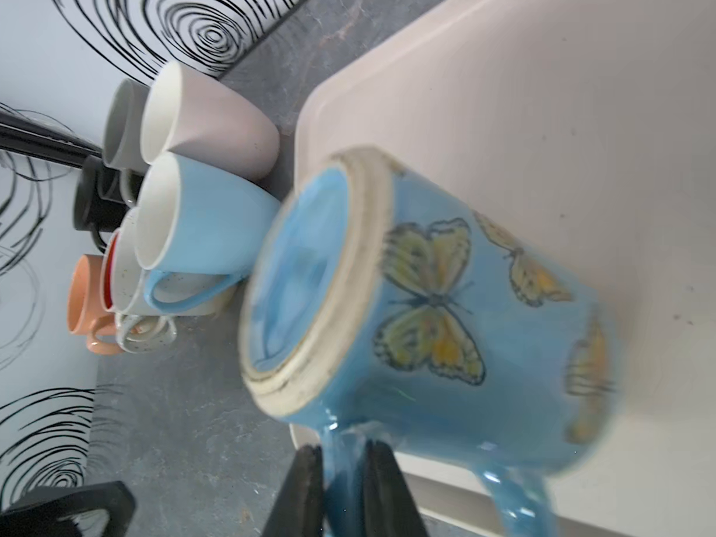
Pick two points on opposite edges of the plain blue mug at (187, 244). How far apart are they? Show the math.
Real span ≈ 11.8 cm
Opposite edges: (158, 310), (221, 170)
Apparent span = sqrt((221 - 158)^2 + (310 - 170)^2) = 154 px
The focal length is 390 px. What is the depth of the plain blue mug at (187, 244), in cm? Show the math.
Depth = focal length * real span / apparent span = 390 * 11.8 / 154 = 29.9 cm
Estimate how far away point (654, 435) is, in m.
0.15
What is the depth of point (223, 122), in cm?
31.5
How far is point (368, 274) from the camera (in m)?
0.09
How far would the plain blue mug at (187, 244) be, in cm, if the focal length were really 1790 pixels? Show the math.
Depth = focal length * real span / apparent span = 1790 * 11.8 / 154 = 137.2 cm
